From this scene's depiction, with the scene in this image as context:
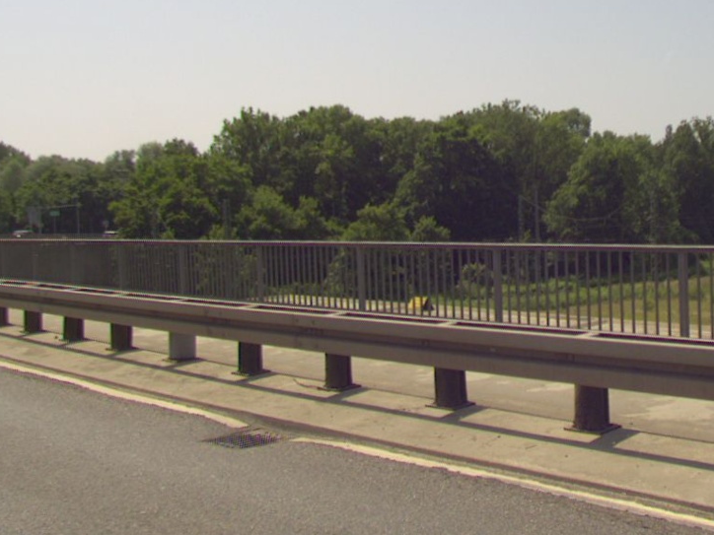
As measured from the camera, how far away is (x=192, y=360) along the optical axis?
10.6 meters

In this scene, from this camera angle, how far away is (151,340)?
12451mm

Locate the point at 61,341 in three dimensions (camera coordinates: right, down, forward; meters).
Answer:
(-3.50, 0.84, 12.55)

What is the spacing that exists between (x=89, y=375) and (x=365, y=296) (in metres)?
3.43

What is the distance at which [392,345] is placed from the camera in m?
7.38

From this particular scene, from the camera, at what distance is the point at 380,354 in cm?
747

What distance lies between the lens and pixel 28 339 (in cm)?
1343

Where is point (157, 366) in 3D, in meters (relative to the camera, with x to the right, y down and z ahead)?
(-2.00, 0.97, 10.55)

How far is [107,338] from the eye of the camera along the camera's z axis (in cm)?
1155

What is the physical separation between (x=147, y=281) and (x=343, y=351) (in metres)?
9.85

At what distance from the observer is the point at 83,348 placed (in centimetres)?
1226

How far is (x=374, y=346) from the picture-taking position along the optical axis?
7498 mm

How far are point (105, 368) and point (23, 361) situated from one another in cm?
166

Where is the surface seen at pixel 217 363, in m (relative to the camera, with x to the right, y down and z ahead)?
(-1.36, 0.92, 10.25)

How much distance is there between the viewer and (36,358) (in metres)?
11.9

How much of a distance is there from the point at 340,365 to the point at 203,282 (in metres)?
6.55

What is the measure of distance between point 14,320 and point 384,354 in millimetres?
10093
